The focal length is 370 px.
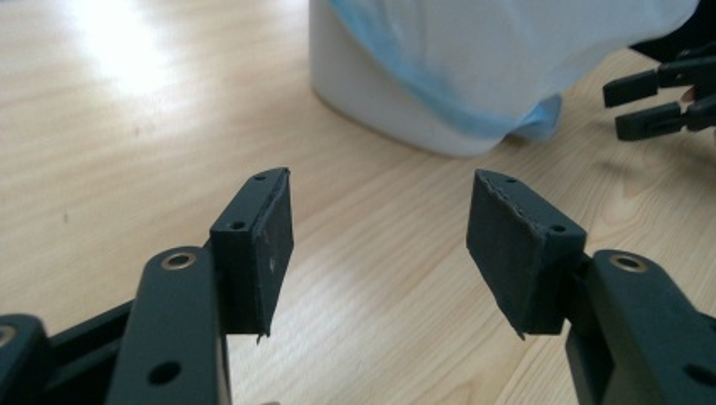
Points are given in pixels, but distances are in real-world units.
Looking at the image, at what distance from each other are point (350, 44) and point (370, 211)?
0.11 m

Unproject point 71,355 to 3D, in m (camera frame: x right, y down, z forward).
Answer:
(-0.052, 0.028, 0.066)

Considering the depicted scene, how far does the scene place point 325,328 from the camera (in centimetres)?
19.2

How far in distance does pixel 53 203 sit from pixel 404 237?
0.21m

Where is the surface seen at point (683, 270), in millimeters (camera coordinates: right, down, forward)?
(224, 47, 251)

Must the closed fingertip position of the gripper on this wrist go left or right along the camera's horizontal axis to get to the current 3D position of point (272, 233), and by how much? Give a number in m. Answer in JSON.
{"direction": "left", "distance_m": 0.025}

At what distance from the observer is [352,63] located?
10.18 inches

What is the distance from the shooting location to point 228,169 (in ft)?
0.82

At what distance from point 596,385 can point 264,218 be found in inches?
2.83

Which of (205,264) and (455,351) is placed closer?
(205,264)

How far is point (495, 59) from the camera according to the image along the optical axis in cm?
20.1

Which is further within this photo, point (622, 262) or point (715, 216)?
point (715, 216)

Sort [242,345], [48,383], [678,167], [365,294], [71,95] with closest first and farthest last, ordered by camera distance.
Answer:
1. [48,383]
2. [242,345]
3. [365,294]
4. [71,95]
5. [678,167]

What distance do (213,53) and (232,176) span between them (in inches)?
6.20

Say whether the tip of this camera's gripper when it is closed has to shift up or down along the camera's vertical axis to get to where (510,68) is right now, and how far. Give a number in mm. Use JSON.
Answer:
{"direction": "up", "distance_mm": 70}

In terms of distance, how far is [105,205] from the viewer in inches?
8.60

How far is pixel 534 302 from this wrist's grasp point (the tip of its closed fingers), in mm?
51

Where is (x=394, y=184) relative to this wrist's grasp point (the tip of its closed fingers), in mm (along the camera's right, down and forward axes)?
(21, -8, 157)

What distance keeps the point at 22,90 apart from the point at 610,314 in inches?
14.65

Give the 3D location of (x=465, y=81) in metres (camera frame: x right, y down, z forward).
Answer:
(0.063, -0.072, 0.216)

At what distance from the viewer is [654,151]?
0.34 m

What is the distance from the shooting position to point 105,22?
343mm

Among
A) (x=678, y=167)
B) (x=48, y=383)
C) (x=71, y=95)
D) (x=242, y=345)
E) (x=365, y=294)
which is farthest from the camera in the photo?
(x=678, y=167)

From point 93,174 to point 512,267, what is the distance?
0.25 m

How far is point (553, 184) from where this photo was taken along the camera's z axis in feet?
0.95

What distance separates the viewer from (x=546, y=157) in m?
0.31

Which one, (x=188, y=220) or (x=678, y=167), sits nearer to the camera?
(x=188, y=220)
